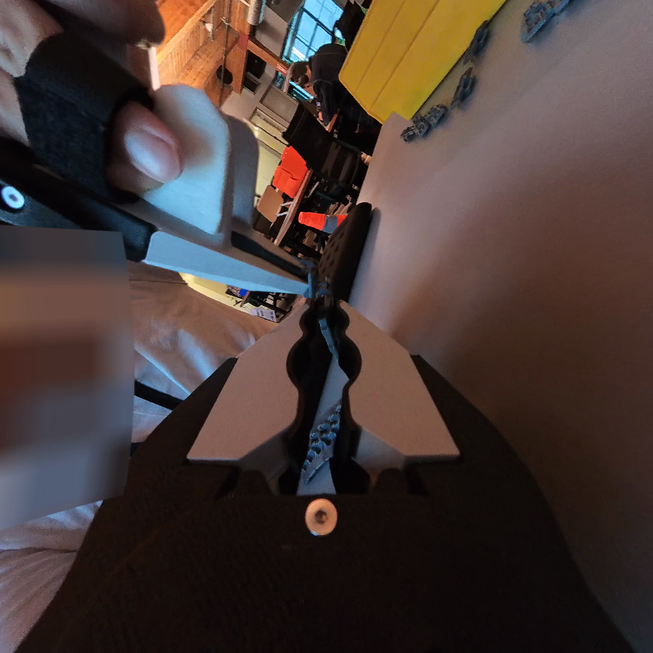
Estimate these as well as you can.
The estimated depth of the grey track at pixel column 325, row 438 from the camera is 0.198 meters.
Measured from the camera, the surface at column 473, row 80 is 0.234 meters away.
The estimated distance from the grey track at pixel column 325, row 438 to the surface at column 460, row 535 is 0.158 meters.
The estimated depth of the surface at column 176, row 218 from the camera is 0.104 meters.
